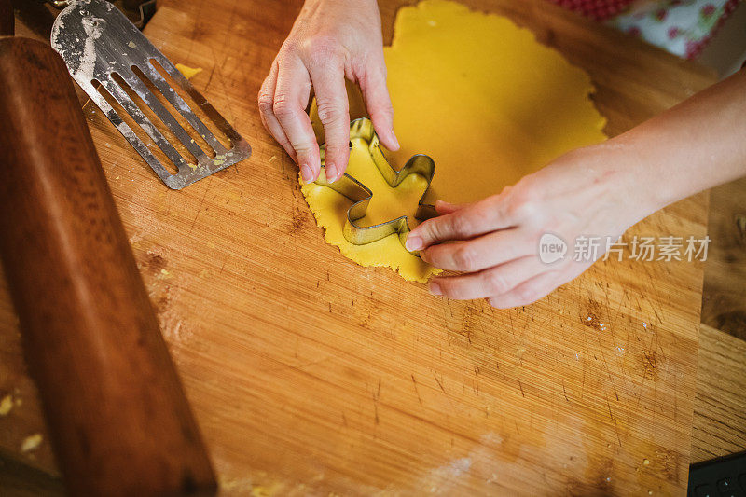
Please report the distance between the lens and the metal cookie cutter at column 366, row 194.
Roughly 324mm
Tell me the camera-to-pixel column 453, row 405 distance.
Roughly 300mm
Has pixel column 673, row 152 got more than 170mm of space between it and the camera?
Yes
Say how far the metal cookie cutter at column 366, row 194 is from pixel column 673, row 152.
Roughly 173mm
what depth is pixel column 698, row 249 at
Roughly 373mm
